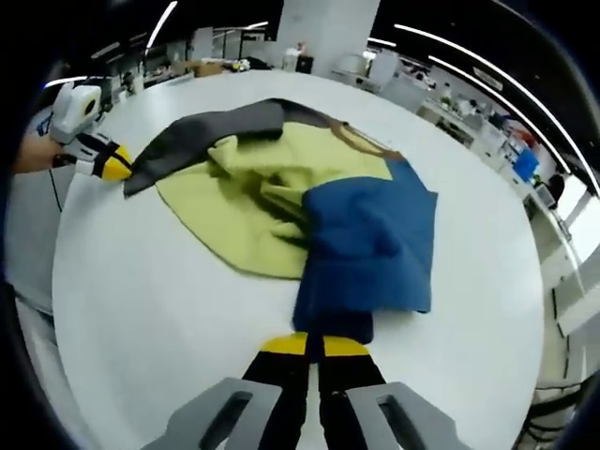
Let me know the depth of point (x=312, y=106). 40.7 cm
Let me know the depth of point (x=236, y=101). 38.4 cm
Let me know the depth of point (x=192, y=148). 19.9 cm
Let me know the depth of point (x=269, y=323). 12.0 cm
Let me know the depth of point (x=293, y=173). 15.9 cm
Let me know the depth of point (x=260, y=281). 13.7 cm
